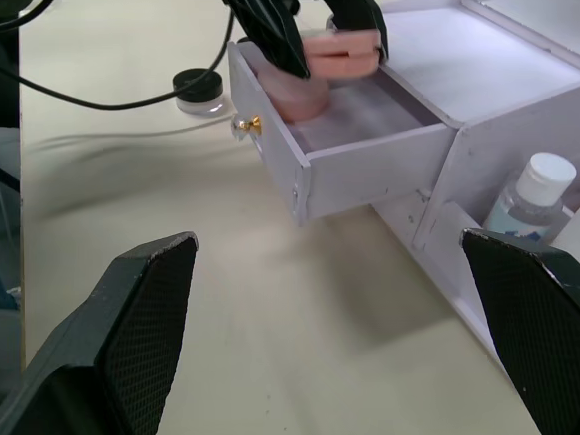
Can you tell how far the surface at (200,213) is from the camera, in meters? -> about 0.316 metres
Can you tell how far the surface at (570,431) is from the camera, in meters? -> about 0.064 metres
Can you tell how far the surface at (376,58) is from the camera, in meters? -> about 0.220 metres
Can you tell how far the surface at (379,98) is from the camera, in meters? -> about 0.304 metres
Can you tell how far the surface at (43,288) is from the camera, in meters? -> about 0.268 metres
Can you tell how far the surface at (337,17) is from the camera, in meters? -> about 0.253 metres
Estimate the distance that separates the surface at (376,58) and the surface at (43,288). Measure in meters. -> about 0.262 metres
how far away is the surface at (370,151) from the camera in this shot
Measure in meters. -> about 0.203 metres
